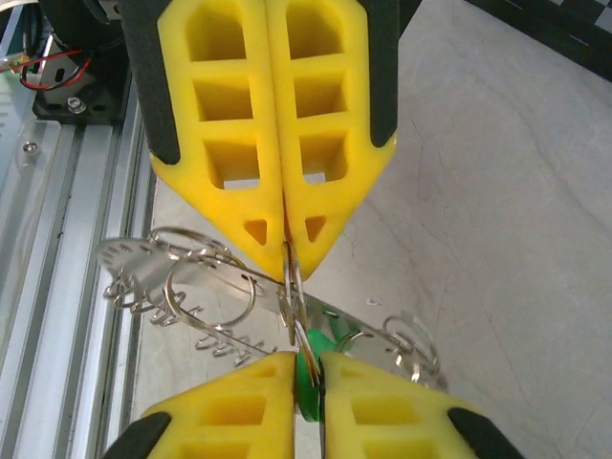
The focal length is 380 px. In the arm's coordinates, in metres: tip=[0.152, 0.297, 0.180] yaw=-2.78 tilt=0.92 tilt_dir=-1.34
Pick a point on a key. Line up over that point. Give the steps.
Key: pixel (306, 385)
Going straight down, the gripper lands at: (307, 372)
Error right in the picture ~ -0.002 m
Error up in the picture ~ -0.003 m
Picture right, in the arm's axes = (cos(yaw), sin(yaw)) = (cos(-2.78), sin(-2.78)) = (-0.935, -0.354)
Picture up, in the arm's axes = (-sin(yaw), cos(yaw)) = (0.354, -0.935)
Move = error right * picture right + error up * picture up = -0.002 * (-0.935, -0.354) + (-0.003) * (0.354, -0.935) = (0.001, 0.004) m
Target = tip + move = (0.152, 0.297) + (0.001, 0.004) = (0.153, 0.301) m
Distance to move = sqrt(0.001**2 + 0.004**2) = 0.004 m
Already lined up (within 0.02 m)? 0.004 < 0.02, so yes
